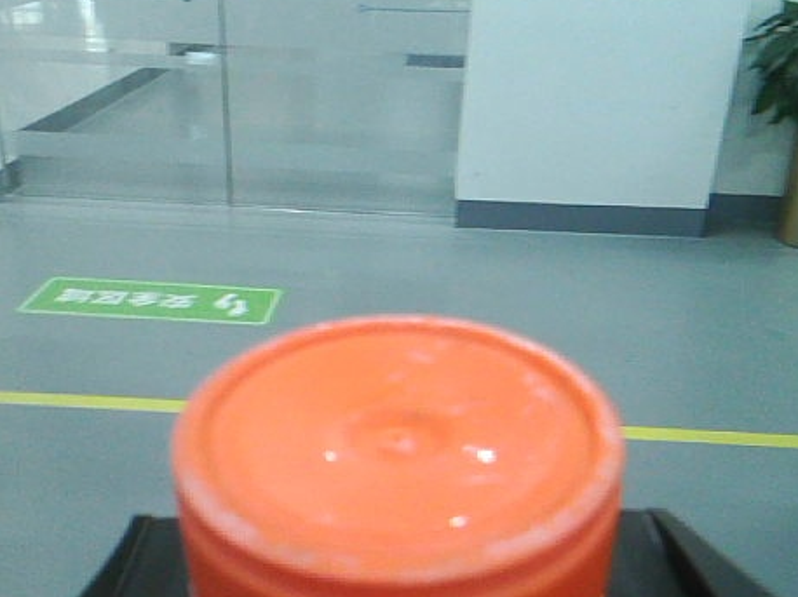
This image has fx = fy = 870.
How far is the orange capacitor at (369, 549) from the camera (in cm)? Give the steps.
True span ≈ 4.0 cm
Opposite edges: (185, 549), (612, 549)
Span in pixels = 612 − 185 = 427 px
Distance from the camera = focal length × true span / span in pixels = 870 × 4.0 / 427 = 8.1 cm
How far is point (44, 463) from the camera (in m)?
1.88
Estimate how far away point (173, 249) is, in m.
3.11
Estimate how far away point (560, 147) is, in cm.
329.2
